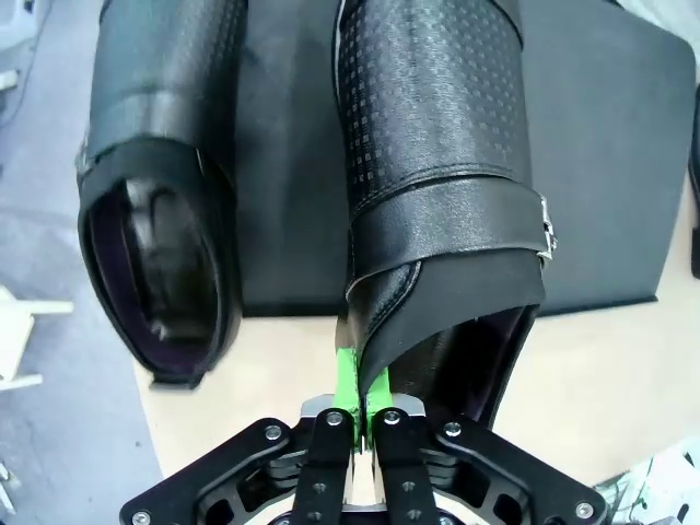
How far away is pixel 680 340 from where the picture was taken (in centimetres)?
40.7

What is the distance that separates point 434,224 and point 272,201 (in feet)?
0.506

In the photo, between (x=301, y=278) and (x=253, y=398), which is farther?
(x=253, y=398)

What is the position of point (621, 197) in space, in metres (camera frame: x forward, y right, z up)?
(0.266, 0.223, 0.056)

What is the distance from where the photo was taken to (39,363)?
1162 millimetres

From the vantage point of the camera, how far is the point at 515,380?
375 mm

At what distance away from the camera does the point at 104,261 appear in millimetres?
167

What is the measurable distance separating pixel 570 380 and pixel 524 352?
8.3 centimetres

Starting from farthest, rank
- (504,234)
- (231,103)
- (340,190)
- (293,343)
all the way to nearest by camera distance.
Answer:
(293,343) > (340,190) > (231,103) > (504,234)

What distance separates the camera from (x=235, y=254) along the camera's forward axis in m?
0.188

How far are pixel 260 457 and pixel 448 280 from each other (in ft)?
0.228

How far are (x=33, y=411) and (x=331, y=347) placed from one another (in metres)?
1.649

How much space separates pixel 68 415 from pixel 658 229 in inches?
70.65

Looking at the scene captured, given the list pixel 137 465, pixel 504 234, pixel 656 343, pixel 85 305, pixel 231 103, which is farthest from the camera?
pixel 137 465

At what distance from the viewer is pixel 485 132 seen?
0.362 ft

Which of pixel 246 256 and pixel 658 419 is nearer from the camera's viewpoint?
pixel 246 256

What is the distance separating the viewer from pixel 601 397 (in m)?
0.398

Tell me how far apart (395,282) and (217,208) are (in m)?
0.089

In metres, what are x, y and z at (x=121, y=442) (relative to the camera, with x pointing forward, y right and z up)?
(1.248, -0.883, -0.686)

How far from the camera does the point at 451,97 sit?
0.109 m

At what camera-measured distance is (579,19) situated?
0.663 ft

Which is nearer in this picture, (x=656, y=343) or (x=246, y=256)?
(x=246, y=256)

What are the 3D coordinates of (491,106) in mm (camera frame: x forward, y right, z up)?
(112, 45, 50)
